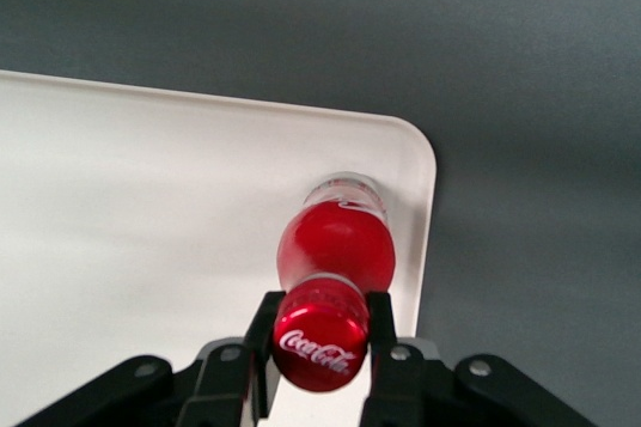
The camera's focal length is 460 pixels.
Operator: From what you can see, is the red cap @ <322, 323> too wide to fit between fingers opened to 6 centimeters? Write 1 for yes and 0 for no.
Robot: 0
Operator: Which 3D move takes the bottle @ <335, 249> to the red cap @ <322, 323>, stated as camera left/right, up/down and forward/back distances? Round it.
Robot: 0 centimeters to the left; 1 centimeter down; 4 centimeters back
